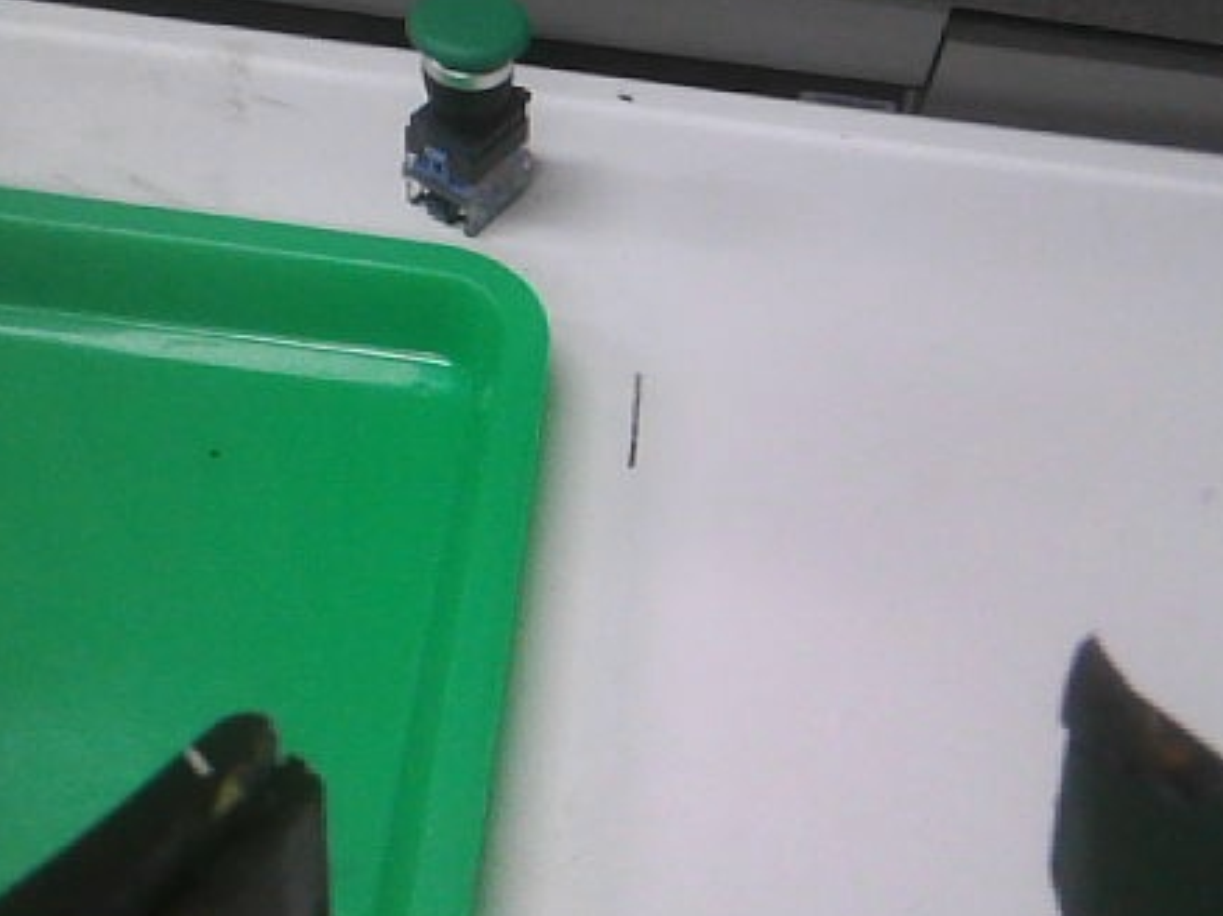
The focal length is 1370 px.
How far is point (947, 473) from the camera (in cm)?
44.2
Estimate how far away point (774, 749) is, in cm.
37.5
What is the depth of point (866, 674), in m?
0.393
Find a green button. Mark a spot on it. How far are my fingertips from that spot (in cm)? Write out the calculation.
Where the fingertips would meet: pixel (688, 805), depth ≈ 11.7 cm
Green button: pixel (467, 26), depth ≈ 42.7 cm
Ahead = object depth - fingertip depth = 42.7 - 11.7 = 31.0 cm
Right of the fingertips ≈ -6.1 cm
Down from the fingertips ≈ -15.6 cm
Total distance = sqrt(ahead^2 + right^2 + down^2) = sqrt(31.0^2 + (-6.1)^2 + (-15.6)^2) = 35.2 cm
